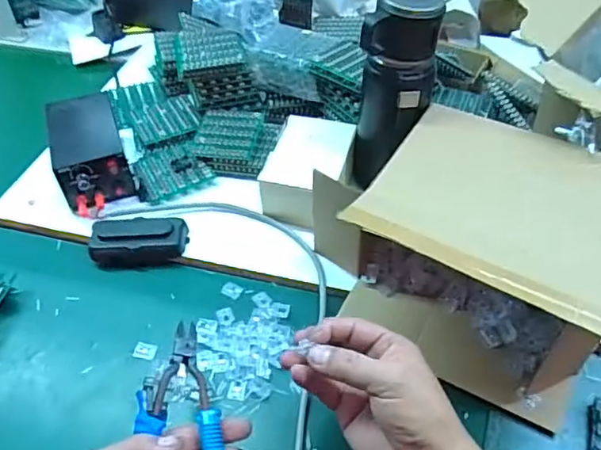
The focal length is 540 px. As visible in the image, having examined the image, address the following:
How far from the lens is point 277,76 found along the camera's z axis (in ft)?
2.378

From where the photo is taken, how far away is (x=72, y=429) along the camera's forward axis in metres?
0.496

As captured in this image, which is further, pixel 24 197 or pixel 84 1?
pixel 84 1

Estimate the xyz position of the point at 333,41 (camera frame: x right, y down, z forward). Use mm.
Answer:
(44, -248, 728)

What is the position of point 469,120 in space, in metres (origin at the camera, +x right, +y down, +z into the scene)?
(0.174, -0.107, 0.553)

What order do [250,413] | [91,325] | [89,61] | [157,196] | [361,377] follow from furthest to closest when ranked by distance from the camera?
[89,61] → [157,196] → [91,325] → [250,413] → [361,377]

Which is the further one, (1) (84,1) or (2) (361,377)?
(1) (84,1)

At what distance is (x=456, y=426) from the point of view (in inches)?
14.61

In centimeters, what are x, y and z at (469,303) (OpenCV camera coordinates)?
(17.0, 7.9, 54.2)

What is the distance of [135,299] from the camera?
58.0 cm

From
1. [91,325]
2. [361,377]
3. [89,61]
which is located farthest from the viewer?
[89,61]

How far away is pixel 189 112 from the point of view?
2.470 feet

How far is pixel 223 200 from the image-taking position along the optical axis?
66.9cm

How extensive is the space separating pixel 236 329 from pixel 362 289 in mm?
137

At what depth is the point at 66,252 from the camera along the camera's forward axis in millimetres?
629

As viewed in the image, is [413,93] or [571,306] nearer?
[571,306]

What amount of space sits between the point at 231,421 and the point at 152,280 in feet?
0.691

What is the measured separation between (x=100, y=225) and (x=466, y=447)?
0.447 metres

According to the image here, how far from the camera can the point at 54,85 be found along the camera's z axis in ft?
3.536

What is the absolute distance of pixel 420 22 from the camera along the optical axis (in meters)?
0.512

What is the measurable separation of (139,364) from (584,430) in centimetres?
41.5

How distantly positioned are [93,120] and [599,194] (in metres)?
0.558

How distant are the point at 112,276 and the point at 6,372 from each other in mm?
140
